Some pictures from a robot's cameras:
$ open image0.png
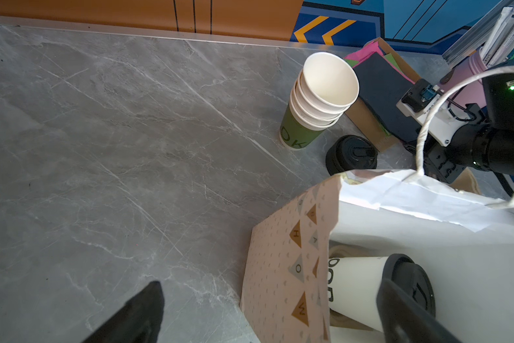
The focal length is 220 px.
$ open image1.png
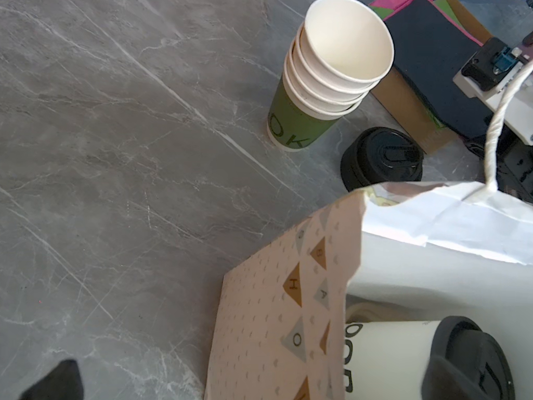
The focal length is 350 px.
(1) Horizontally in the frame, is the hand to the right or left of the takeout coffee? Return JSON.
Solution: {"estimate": "left"}
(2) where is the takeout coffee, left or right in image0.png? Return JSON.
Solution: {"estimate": "right"}
